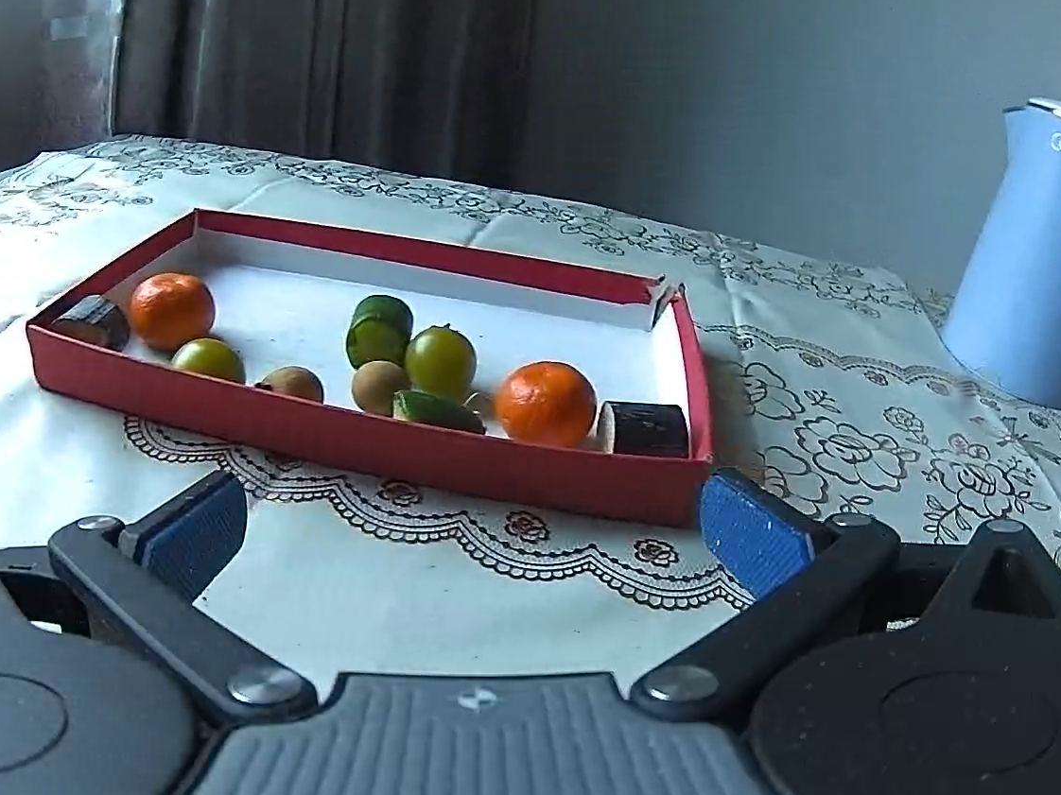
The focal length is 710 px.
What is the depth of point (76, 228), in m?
0.487
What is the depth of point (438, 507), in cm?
27.6
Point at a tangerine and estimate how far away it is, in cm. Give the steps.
Position in the image: (547, 402)
Endpoints: (494, 404), (596, 404)
Apparent size = 596 − 494 = 102 px
True size ≈ 4.5 cm
Depth = focal length × true size / apparent size = 710 × 4.5 / 102 = 31.3 cm
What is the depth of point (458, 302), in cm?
44.6
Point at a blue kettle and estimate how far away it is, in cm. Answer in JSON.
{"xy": [1040, 295], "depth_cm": 42.2}
